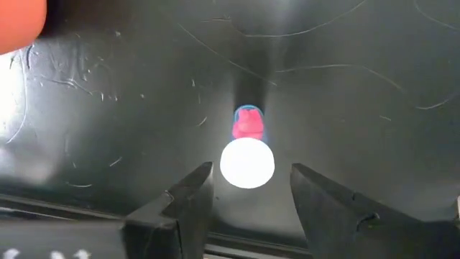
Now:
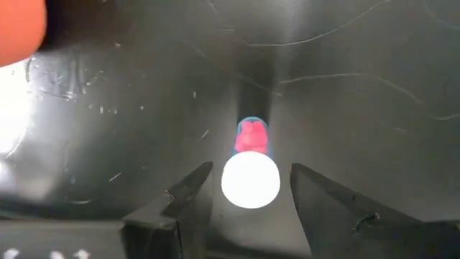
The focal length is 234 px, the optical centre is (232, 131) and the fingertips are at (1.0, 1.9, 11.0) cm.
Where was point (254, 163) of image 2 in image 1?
[251, 149]
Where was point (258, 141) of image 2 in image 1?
[254, 128]
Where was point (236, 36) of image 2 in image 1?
[233, 27]
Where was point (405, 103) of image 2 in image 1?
[392, 94]
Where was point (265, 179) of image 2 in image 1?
[262, 163]
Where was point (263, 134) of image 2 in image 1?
[259, 121]
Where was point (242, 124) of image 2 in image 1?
[239, 111]
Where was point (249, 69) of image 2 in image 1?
[245, 59]
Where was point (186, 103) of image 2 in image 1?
[184, 92]
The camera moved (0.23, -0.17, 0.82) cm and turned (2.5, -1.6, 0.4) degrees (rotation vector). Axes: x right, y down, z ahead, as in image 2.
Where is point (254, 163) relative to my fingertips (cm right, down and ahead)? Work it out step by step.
Same point in image 1: (251, 149)
Lens distortion: small
With the camera's turn undone = (251, 149) rotated by (-2.5, 1.6, -0.4) degrees = (258, 159)
Disparity in x = 258 − 254 = 4 px, too small to triangulate
Estimated depth ≈ 11.3 cm
Right of the camera = (x − centre x) × depth / focal length = (254 − 232) × 11.3 / 234 = 1.1 cm
Down from the camera = (y − centre y) × depth / focal length = (163 − 131) × 11.3 / 234 = 1.5 cm
From the fingertips = (right, down, depth) − fingertips = (1.1, 1.5, 11.3) − (1.0, 1.9, 11.0) = (0.1, -0.4, 0.3) cm
Between the fingers? yes
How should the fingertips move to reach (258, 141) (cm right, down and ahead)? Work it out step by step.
Same point in image 1: (254, 128)
Lens distortion: small
With the camera's turn undone = (254, 128) rotated by (-2.5, 1.6, -0.4) degrees = (261, 138)
Disparity in x = 261 − 258 = 3 px, too small to triangulate
Estimated depth ≈ 13.5 cm
Right of the camera = (x − centre x) × depth / focal length = (258 − 232) × 13.5 / 234 = 1.5 cm
Down from the camera = (y − centre y) × depth / focal length = (141 − 131) × 13.5 / 234 = 0.6 cm
From the fingertips = (right, down, depth) − fingertips = (1.5, 0.6, 13.5) − (1.0, 1.9, 11.0) = (0.5, -1.3, 2.5) cm
Between the fingers? no
